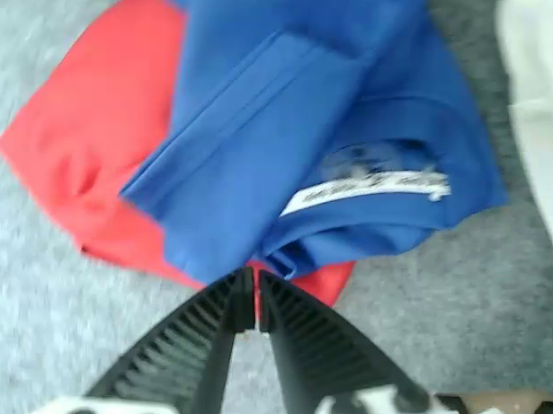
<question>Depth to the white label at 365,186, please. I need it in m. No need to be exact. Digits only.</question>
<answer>0.20</answer>
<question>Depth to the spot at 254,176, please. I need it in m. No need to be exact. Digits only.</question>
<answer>0.18</answer>
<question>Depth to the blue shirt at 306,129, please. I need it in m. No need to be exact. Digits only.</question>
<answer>0.18</answer>
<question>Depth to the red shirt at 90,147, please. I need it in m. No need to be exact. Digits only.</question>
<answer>0.21</answer>
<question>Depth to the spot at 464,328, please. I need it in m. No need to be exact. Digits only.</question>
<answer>0.22</answer>
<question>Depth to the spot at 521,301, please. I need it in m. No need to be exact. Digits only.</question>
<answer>0.21</answer>
